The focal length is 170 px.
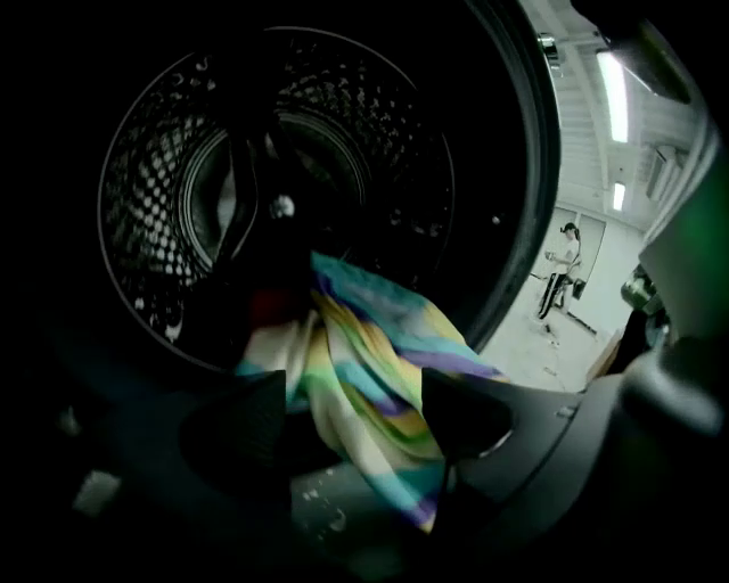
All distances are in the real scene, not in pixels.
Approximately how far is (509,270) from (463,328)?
0.269ft

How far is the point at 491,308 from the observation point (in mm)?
168

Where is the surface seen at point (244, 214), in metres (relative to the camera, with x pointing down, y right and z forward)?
(-0.180, -0.279, 0.349)

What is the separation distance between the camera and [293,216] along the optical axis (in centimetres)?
44.2

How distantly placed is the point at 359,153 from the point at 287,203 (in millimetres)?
239

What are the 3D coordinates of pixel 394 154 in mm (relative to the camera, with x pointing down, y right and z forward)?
(-288, 74, 307)

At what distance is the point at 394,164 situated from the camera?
0.329 metres

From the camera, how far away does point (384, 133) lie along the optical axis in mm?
283

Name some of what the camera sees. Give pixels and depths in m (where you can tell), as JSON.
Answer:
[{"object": "striped garment", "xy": [366, 364], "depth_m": 0.123}, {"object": "drum", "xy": [171, 229]}]

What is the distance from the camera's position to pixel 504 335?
145.9 centimetres

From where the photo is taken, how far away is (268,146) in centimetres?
30.4

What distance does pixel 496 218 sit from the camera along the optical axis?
138 millimetres

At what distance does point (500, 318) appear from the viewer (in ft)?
0.688

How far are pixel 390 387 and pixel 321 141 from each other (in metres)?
0.545
